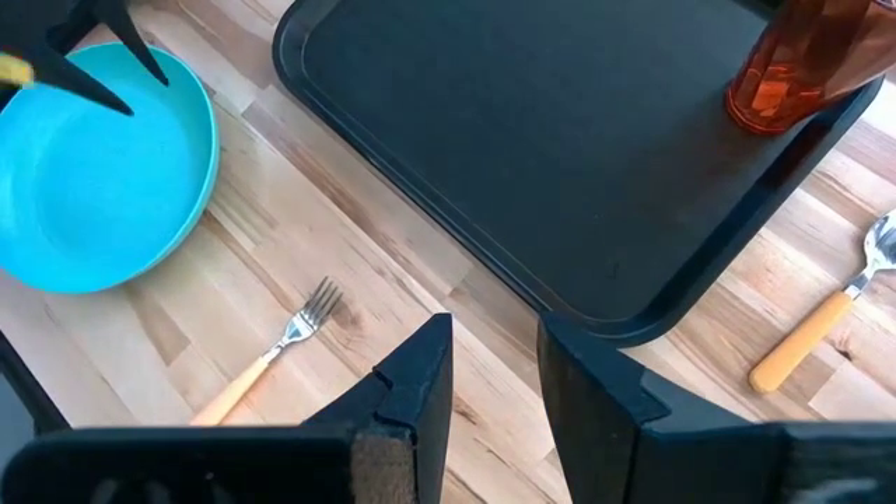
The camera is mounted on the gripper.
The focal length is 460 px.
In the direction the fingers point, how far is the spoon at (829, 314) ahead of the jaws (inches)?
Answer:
8.2
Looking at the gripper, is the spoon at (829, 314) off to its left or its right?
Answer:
right
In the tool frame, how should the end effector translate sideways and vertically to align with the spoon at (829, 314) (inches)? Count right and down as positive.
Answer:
(10.7, 4.2)
